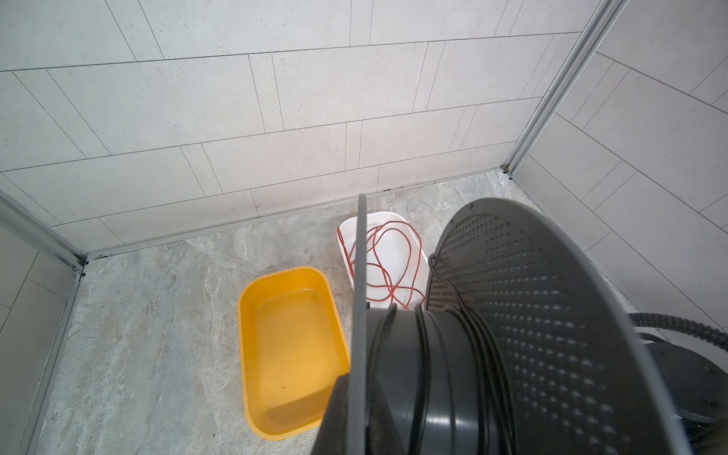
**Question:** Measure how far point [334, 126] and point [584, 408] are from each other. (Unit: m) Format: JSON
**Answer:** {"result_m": 0.570}

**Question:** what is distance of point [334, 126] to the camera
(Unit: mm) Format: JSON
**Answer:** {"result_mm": 556}

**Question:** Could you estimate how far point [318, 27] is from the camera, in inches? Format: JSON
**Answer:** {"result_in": 16.4}

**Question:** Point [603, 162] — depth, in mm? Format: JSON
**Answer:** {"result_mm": 608}

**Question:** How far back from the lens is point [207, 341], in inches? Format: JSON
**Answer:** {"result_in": 18.5}

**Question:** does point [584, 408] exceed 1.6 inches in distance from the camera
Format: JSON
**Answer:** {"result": true}

